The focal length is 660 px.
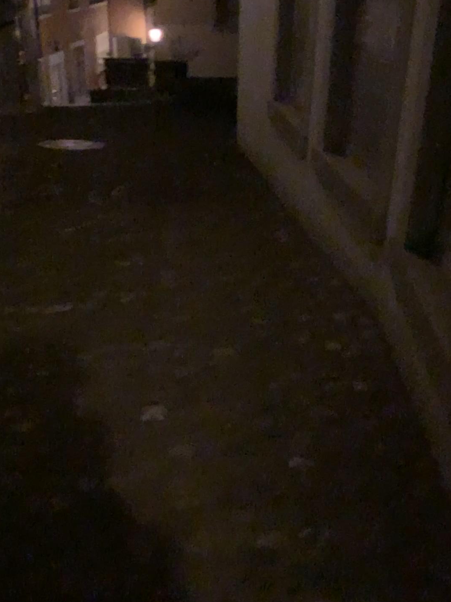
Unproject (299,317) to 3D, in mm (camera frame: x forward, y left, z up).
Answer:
(3137, -346, -76)

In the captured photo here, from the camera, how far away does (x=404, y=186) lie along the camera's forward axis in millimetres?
2498

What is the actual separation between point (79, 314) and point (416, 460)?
1706 mm

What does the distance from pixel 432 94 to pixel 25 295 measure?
213 centimetres

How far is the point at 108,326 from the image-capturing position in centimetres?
303

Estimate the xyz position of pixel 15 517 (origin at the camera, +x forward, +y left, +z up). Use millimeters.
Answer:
(1887, 588, -607)

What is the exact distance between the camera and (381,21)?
10.1 ft

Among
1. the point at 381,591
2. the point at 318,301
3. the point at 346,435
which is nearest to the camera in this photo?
the point at 381,591

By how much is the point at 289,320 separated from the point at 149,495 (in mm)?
1326

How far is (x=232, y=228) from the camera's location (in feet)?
14.5

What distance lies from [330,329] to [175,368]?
0.76m

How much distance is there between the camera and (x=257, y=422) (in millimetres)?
2331

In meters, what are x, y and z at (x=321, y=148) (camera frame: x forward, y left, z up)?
(3.85, -0.56, 0.89)

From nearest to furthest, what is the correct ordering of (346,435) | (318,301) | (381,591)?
(381,591) → (346,435) → (318,301)

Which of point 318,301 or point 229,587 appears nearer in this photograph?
point 229,587

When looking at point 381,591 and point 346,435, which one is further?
point 346,435

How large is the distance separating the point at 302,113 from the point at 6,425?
291 cm

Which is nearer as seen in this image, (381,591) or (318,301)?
(381,591)

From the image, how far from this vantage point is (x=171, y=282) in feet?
11.6

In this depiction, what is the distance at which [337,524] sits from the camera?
1865 millimetres

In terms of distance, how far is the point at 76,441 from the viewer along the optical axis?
87.5 inches

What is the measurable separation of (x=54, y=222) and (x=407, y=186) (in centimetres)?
271

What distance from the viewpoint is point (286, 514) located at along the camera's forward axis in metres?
1.90
